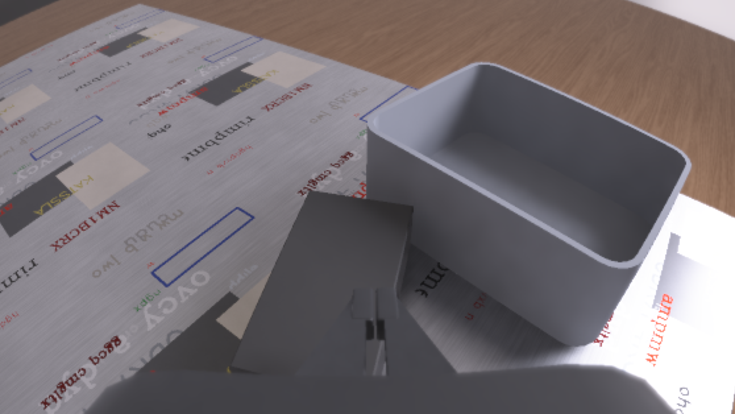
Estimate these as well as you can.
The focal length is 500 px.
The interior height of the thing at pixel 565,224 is 5.4 centimetres.
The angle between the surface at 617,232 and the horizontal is 0 deg.
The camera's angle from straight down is 48 deg.
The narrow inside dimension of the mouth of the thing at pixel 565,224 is 11.3 centimetres.
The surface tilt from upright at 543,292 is 0 deg.
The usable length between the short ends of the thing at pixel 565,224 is 14.7 centimetres.
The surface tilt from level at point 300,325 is 0 deg.
